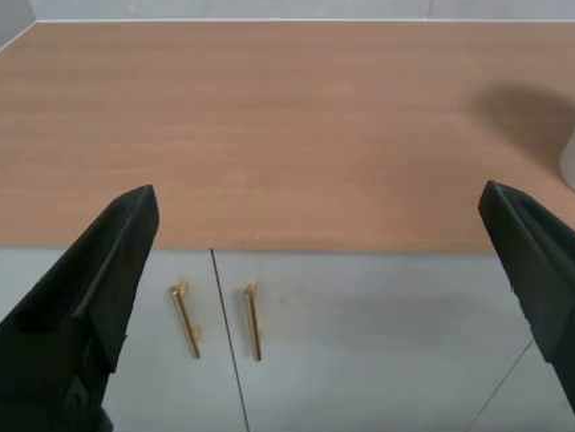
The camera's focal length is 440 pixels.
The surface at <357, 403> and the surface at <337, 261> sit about 46 centimetres from each other.
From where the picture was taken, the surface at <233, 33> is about 83 centimetres away.
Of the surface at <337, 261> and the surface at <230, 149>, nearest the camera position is the surface at <337, 261>.
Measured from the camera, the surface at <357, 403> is 79 centimetres away.
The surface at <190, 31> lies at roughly 84 centimetres from the camera.
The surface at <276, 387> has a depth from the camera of 74 centimetres.
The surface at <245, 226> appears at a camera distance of 43 centimetres.
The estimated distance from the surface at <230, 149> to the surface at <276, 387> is 43 centimetres.
